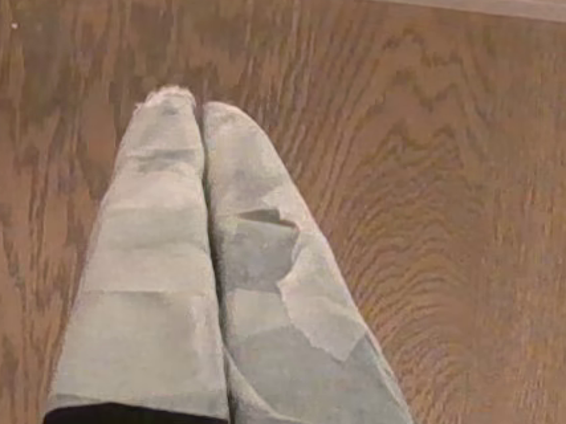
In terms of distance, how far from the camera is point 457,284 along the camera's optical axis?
0.625 m

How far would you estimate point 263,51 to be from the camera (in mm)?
590

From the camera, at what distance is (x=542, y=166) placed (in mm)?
638

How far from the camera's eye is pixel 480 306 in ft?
2.064

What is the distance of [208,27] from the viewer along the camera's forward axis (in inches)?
22.89

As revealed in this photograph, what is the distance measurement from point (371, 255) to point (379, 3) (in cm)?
17.4

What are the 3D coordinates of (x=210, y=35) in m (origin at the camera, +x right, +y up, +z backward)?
(-0.051, 0.122, -0.582)

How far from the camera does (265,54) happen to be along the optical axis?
591 mm

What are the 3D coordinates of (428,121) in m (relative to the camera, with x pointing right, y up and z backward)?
(0.096, 0.064, -0.618)

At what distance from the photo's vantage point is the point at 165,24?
0.575 m

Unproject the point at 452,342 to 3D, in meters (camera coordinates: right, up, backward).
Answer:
(0.112, -0.089, -0.625)

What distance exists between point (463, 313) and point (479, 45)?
0.186m

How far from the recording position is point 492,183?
63.0 cm

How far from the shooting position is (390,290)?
2.014ft

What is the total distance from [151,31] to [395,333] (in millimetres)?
266

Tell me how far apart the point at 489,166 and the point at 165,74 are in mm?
235

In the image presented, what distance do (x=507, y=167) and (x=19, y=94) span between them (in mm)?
341
